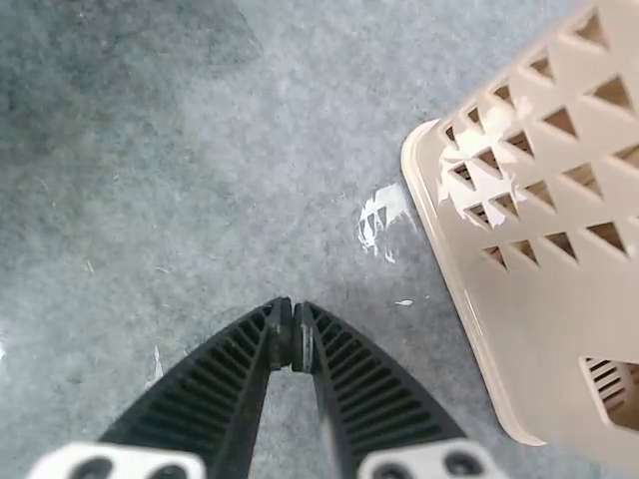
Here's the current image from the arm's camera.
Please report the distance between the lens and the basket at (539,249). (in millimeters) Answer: 137 mm
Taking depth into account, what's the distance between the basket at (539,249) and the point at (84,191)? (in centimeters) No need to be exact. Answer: 15 cm
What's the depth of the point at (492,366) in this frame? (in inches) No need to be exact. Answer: 7 in
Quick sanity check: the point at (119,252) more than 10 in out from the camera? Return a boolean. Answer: false
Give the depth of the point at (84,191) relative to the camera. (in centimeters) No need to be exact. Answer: 16 cm
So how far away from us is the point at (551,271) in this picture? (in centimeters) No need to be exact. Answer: 13 cm
